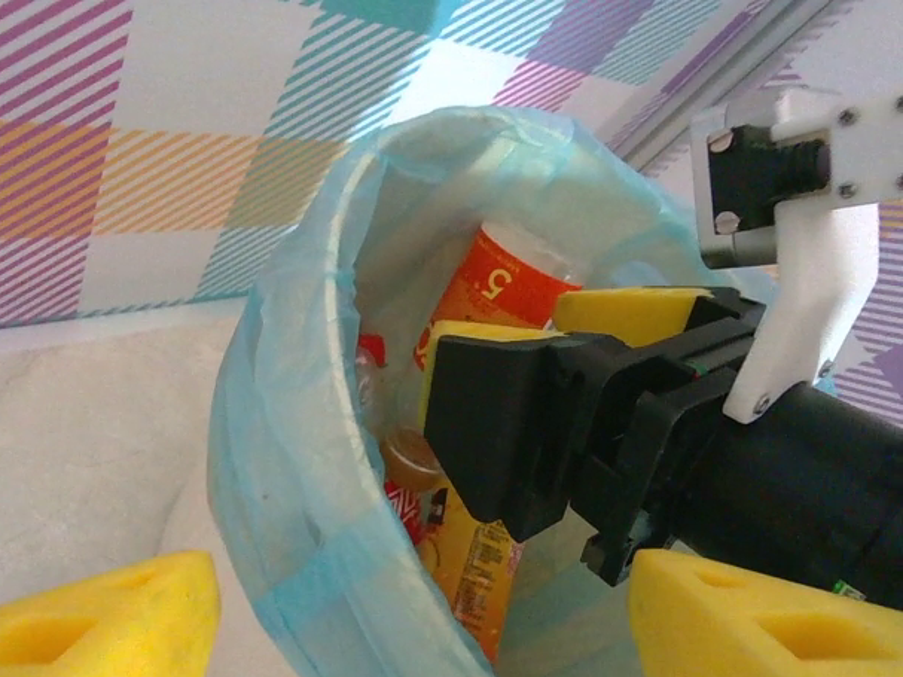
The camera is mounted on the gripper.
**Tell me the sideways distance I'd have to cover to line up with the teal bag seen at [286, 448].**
left by 3.1 cm

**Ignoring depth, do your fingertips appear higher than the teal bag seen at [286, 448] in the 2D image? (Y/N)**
N

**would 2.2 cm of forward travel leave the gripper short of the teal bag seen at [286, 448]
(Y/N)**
Y

